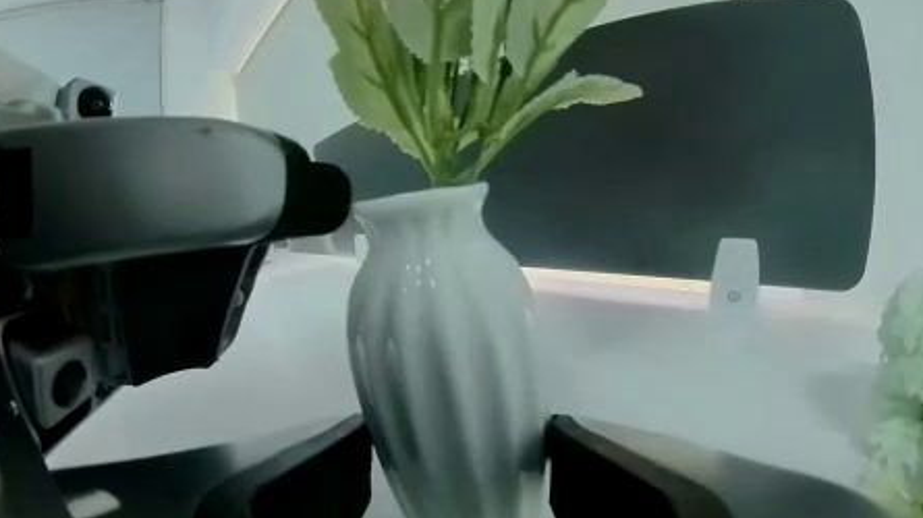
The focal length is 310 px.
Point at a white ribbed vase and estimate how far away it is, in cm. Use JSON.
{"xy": [442, 363], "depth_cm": 6.6}
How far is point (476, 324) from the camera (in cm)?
6.8
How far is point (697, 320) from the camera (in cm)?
22.1
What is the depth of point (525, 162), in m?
0.315
